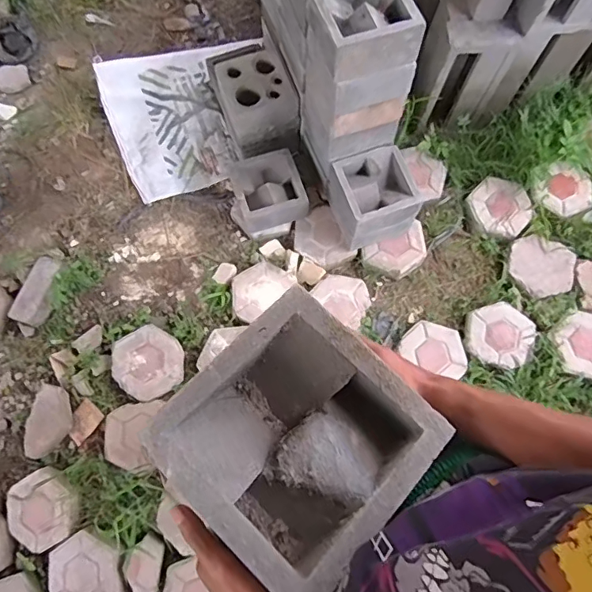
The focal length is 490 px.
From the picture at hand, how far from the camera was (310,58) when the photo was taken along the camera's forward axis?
1200 millimetres

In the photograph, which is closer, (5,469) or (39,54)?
(5,469)

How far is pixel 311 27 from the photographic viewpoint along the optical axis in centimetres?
111.3

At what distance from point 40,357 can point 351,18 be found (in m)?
1.238

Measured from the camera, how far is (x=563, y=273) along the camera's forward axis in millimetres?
1496

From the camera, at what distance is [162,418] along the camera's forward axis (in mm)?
405

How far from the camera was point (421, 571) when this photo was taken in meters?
0.311

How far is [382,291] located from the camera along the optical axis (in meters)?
1.516

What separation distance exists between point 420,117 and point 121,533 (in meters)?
1.465

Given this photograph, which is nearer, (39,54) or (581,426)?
(581,426)

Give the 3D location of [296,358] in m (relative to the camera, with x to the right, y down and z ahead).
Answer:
(0.000, 0.059, 0.466)

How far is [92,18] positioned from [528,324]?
179.6 centimetres

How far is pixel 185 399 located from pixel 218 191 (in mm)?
1284

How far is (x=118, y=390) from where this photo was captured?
4.569 ft

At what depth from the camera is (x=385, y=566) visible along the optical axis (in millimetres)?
334

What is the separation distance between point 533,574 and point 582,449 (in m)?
0.178

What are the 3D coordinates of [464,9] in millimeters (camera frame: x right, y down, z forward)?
(452, -772, 1321)

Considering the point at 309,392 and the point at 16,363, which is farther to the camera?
the point at 16,363

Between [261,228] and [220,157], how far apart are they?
1.099 ft

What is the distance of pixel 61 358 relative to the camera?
4.627ft

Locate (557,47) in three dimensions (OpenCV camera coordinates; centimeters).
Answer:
(72.3, -68.6, 135.7)

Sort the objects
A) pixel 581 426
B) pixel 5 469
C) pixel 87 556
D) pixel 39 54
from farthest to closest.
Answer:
pixel 39 54, pixel 5 469, pixel 87 556, pixel 581 426

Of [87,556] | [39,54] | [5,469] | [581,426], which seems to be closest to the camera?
[581,426]
